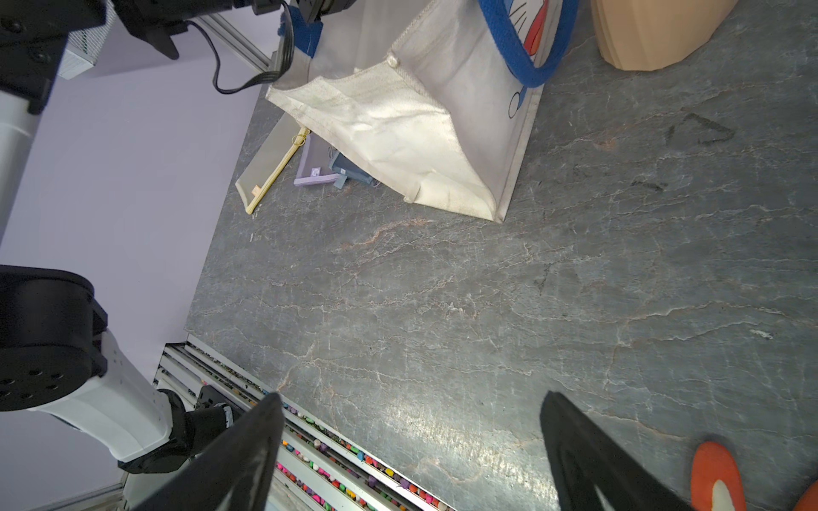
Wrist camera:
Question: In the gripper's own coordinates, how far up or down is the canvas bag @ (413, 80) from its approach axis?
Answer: up 9.5 cm

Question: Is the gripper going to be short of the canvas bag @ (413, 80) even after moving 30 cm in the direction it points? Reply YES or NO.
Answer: NO

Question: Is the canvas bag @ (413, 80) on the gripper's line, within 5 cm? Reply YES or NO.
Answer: NO

